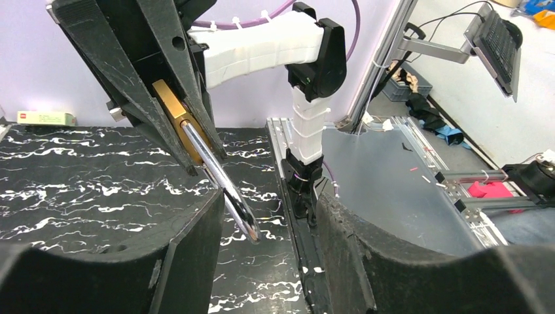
Taking the spot at pixel 332,72 as the reference, the spot at pixel 401,161 is farther away by 483 mm.
Of the two, the spot at pixel 383,126 and the spot at pixel 442,214, the one nearest the camera is the spot at pixel 442,214.
The 3D distance between the spot at pixel 421,171 and the spot at pixel 383,126 comes to 213 mm.
The estimated distance from the spot at pixel 332,72 to the spot at pixel 442,214 is 598 mm.
Of the two, the spot at pixel 421,171 and the spot at pixel 452,101, the one nearest the camera is the spot at pixel 421,171.
The spot at pixel 363,176 sits 845 mm from the camera.
